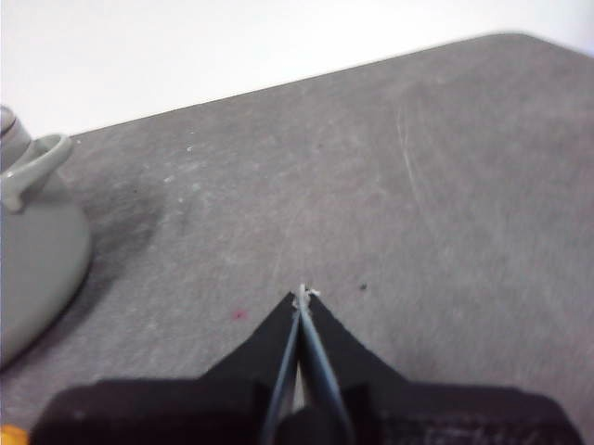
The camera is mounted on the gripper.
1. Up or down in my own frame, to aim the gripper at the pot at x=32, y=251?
down
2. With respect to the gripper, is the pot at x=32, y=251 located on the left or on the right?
left
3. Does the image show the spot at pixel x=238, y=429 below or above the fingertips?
below
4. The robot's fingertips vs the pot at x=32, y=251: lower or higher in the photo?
lower
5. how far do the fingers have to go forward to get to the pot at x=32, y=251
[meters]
0.164 m
